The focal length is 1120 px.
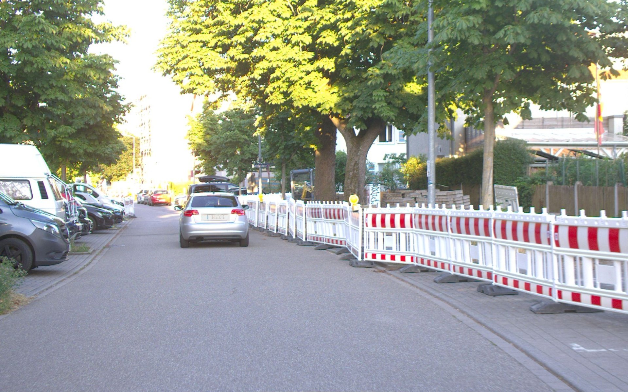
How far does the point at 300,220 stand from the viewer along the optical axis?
33541mm

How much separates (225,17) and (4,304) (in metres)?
22.4

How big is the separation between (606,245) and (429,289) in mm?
4300

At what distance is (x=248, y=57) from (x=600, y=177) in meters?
14.5

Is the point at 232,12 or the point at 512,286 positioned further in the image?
the point at 232,12

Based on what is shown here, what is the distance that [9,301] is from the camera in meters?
13.7

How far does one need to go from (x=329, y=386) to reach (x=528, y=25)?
12071 millimetres

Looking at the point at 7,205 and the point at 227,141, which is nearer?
the point at 7,205

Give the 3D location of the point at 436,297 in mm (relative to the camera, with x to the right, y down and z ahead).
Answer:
(1630, 1370, 14682)

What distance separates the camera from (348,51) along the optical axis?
37404mm

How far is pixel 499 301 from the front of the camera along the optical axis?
13.8 metres

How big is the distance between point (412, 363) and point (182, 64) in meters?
29.0

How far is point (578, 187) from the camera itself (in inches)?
1205

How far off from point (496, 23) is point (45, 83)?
11.0 metres

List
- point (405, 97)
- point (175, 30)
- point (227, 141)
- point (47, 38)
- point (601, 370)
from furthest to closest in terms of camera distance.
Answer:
point (227, 141) → point (175, 30) → point (405, 97) → point (47, 38) → point (601, 370)

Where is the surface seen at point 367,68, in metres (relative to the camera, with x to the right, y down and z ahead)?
(1.78, -3.94, 35.80)

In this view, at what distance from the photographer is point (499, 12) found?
21.1m

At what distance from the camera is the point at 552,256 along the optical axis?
1327 cm

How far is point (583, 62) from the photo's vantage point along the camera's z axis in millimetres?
19871

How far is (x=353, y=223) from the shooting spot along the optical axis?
25691 millimetres

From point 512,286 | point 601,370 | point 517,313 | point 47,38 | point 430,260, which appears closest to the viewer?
point 601,370

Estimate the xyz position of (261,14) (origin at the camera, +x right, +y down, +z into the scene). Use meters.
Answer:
(-1.58, -5.51, 34.94)
